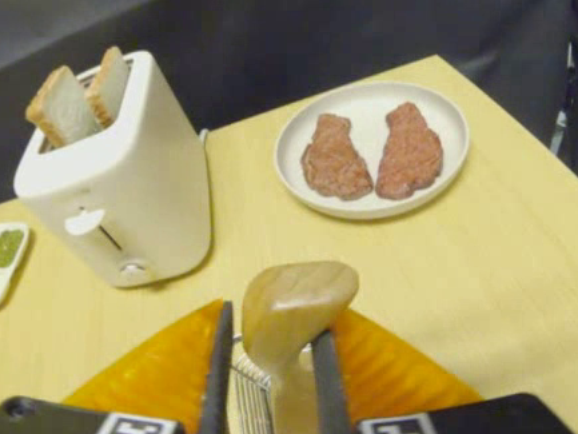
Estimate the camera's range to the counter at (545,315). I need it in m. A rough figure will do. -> The depth is 0.27 metres.
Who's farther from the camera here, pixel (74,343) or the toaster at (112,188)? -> It's pixel (74,343).
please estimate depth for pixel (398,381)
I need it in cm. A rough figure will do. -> It's 10 centimetres away.
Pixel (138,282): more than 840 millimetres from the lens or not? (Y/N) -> N
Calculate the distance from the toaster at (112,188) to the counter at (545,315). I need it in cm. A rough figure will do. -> My estimate is 34 centimetres.
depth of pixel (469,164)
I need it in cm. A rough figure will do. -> I'd say 38 centimetres.
